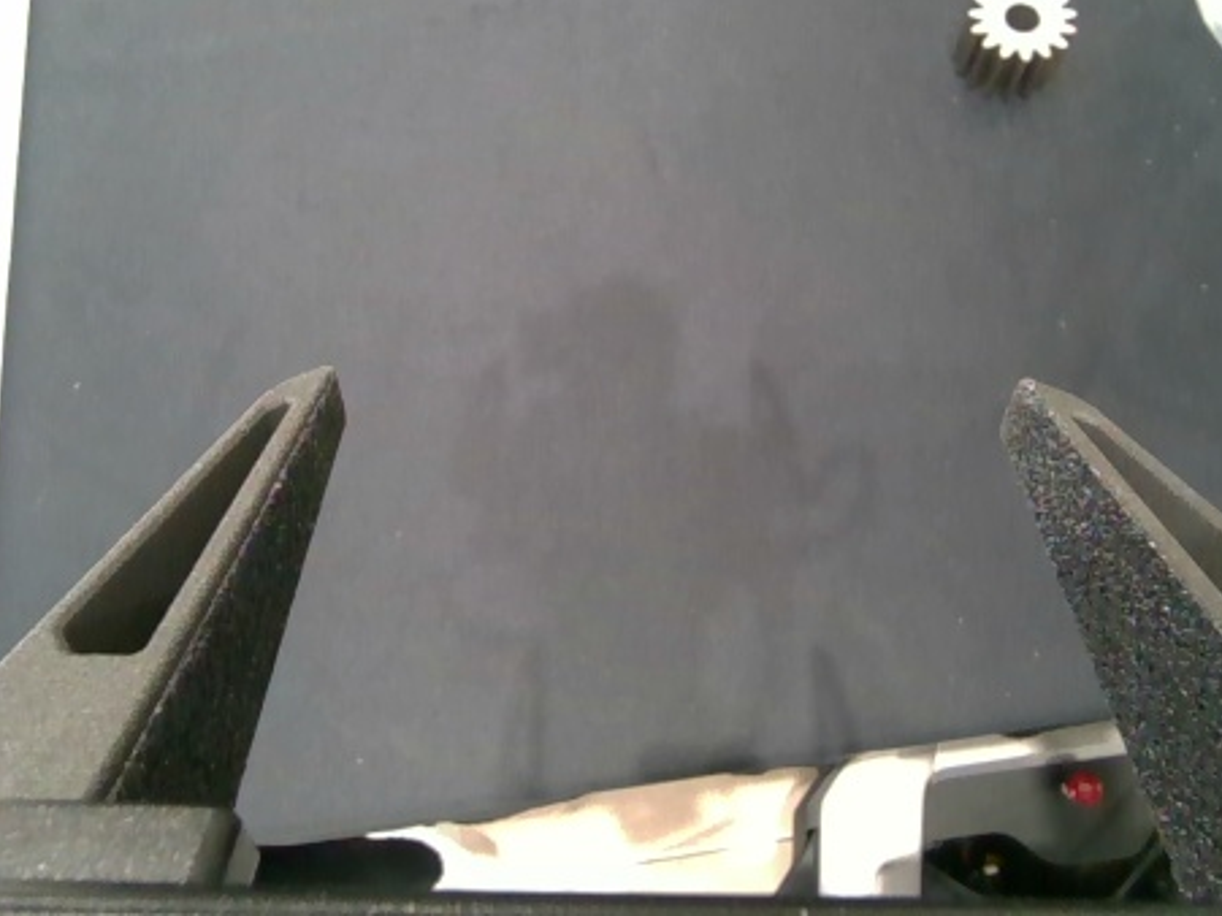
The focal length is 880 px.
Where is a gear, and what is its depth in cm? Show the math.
Location: (1014, 44)
Edge pixels: (968, 20), (1063, 52)
Apparent span = sqrt((1063 - 968)^2 + (52 - 20)^2) = 100 px
Physical span: about 4.0 cm
Depth = focal length * physical span / apparent span = 880 * 4.0 / 100 = 35.2 cm
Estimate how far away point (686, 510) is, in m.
0.340
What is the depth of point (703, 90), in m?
0.394
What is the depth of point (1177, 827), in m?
0.087
